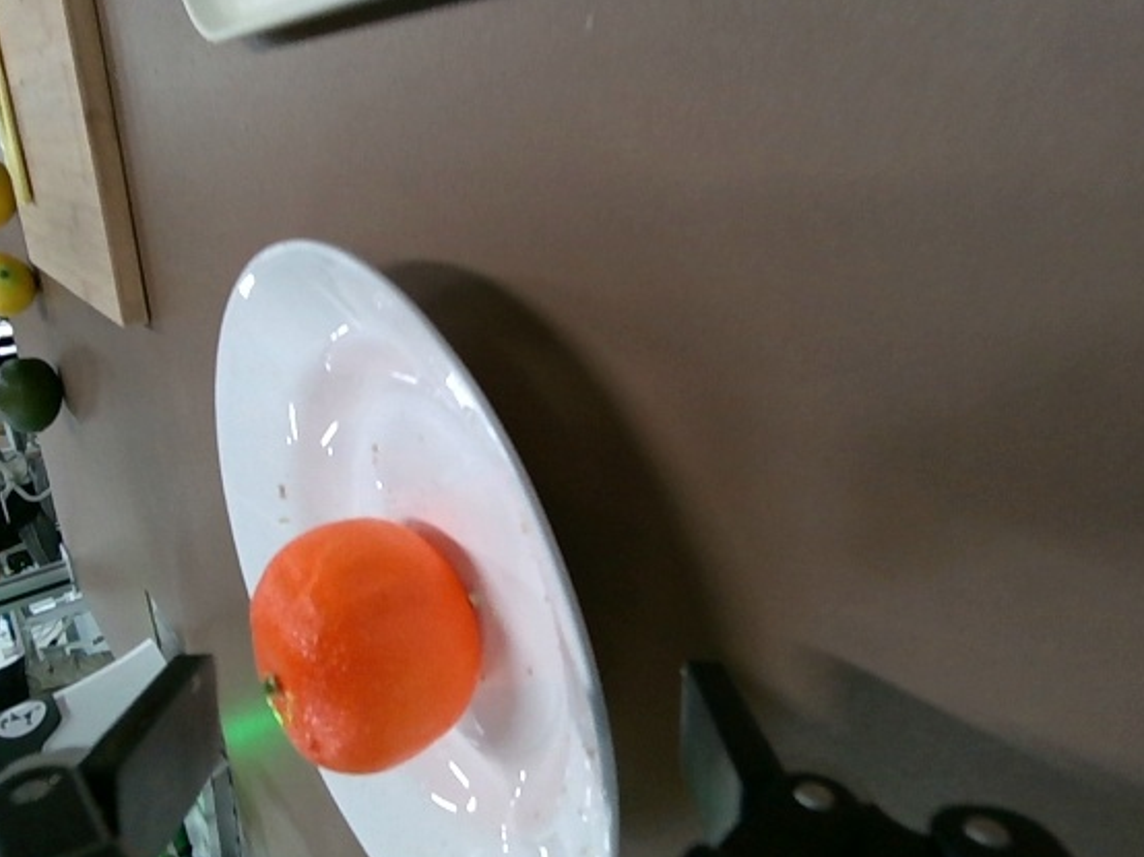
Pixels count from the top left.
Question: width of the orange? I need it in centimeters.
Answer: 6.1 centimeters

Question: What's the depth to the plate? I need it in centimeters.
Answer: 22.3 centimeters

